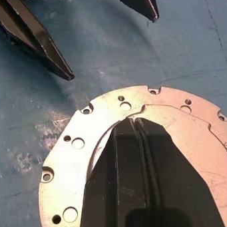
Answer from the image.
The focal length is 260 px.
From the viewpoint of this photo, the lid located at [207, 146] is 0.123 m away.
The surface at [123, 152] sits 0.073 m from the camera.
The distance from the camera to the surface at [130, 182] comes out to 0.065 m.
With the surface at [48, 221] set to zero depth, the surface at [146, 40] sits at 0.092 m.
From the lens, the surface at [68, 100] is about 0.166 m away.
